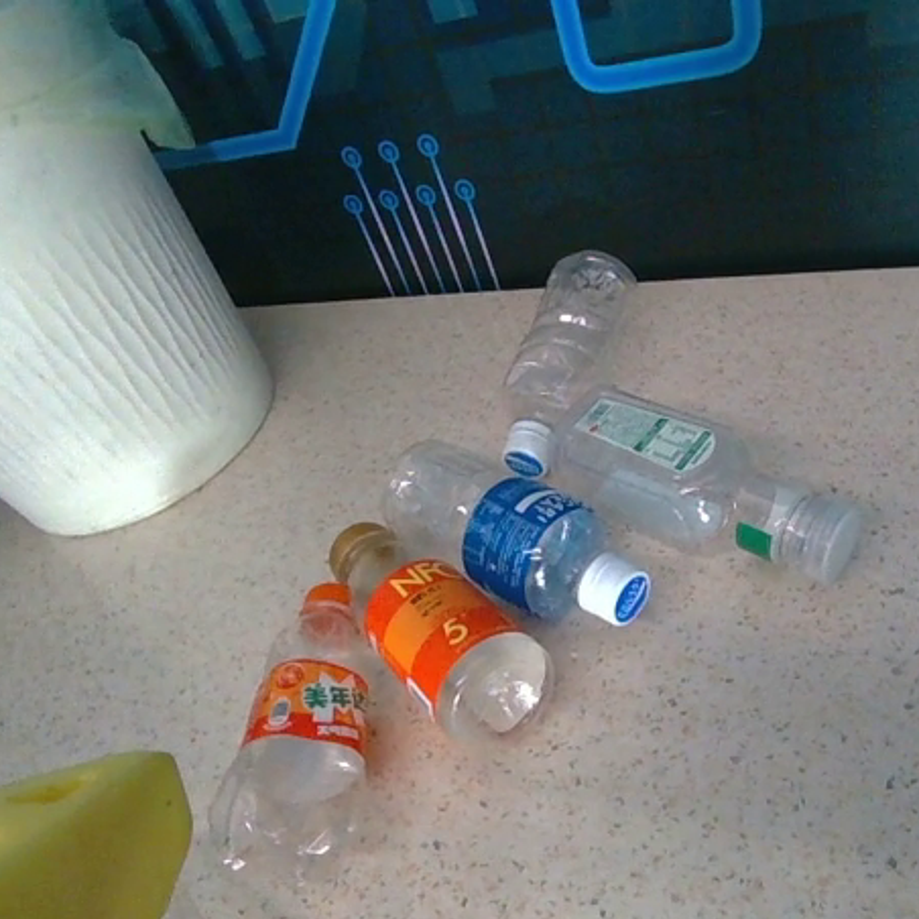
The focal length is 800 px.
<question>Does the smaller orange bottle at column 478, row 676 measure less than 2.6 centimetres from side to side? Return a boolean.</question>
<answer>False</answer>
